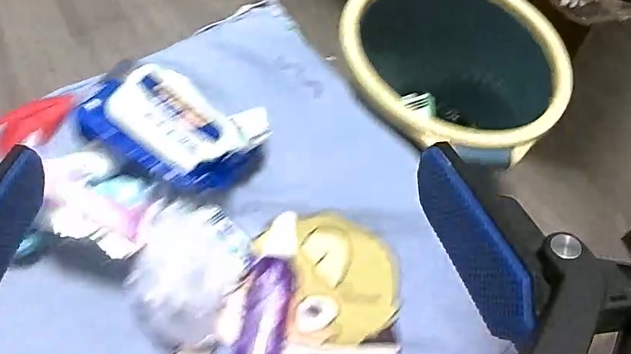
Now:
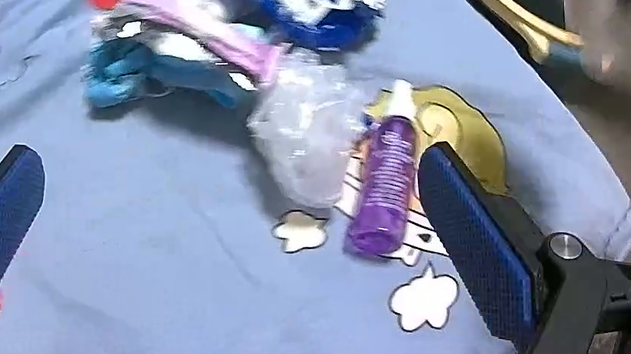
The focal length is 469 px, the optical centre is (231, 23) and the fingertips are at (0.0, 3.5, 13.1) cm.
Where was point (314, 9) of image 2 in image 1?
[192, 155]
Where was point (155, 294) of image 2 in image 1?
out of view
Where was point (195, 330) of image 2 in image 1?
out of view
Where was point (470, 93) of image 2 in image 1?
[360, 213]
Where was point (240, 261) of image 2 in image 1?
out of view
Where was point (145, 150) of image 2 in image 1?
[49, 296]
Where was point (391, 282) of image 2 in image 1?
out of view
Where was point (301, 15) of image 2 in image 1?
[176, 168]
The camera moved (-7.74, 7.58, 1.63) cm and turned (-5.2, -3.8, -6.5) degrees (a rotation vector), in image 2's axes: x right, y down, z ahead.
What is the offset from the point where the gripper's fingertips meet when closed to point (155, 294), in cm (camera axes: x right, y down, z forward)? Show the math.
Same point in image 1: out of view, so can't triangulate
Depth by eye ~ 22.6 cm
Right of the camera ~ -4.2 cm
Down from the camera ~ 15.0 cm
Offset = (right, down, depth) - fingertips = (-4.2, 15.0, 22.6) - (0.0, 3.5, 13.1) = (-4.2, 11.5, 9.5) cm
Between the fingers? no
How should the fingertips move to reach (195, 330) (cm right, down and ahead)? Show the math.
Same point in image 1: out of view, so can't triangulate
Depth by eye ~ 21.2 cm
Right of the camera ~ -1.9 cm
Down from the camera ~ 16.6 cm
Offset = (right, down, depth) - fingertips = (-1.9, 16.6, 21.2) - (0.0, 3.5, 13.1) = (-1.9, 13.1, 8.1) cm
Between the fingers? no
